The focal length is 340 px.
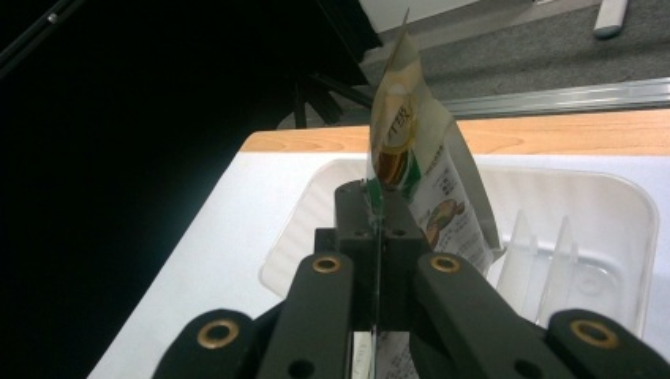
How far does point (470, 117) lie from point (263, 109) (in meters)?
0.777

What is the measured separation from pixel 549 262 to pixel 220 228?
436 mm

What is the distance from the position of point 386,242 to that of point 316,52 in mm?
1481

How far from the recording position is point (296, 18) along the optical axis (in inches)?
51.74

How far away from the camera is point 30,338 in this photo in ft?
2.517

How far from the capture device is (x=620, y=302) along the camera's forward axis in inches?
8.38

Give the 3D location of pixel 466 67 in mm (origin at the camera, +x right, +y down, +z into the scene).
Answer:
(545, -502, 1408)

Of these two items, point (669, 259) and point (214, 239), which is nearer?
point (669, 259)

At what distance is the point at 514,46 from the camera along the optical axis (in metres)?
1.322

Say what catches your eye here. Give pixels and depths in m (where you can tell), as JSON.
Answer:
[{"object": "bin", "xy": [601, 229], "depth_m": 0.205}, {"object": "pouch", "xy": [411, 158]}]

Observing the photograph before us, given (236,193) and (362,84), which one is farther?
(362,84)

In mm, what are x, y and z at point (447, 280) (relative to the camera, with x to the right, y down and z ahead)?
(22, 18, 66)

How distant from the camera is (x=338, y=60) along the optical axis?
4.727ft

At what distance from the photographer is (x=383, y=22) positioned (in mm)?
1835

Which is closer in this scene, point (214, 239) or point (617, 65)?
point (214, 239)

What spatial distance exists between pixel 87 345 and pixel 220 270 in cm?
65.0

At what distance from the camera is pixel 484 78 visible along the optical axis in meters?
1.321

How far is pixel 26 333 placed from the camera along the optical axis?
2.498 ft
